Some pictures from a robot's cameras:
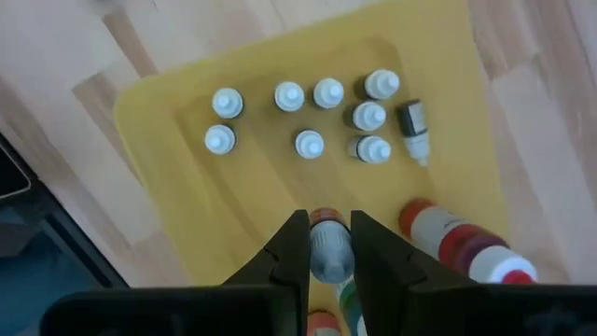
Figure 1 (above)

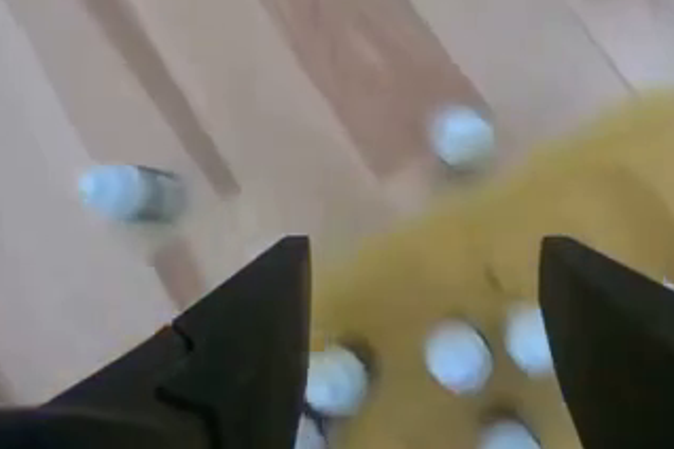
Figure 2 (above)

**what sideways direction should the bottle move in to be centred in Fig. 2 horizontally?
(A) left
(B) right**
B

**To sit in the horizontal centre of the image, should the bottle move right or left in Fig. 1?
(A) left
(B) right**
A

